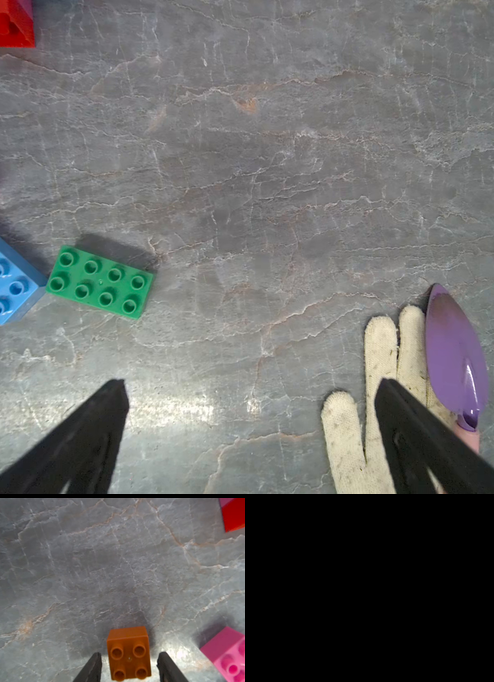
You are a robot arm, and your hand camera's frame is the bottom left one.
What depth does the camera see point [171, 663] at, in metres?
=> 0.075 metres
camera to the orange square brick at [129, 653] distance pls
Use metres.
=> 0.088 metres
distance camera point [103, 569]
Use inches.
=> 4.1 inches
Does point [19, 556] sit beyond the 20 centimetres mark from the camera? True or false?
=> false
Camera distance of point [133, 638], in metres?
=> 0.088 metres
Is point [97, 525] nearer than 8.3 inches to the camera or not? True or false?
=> true
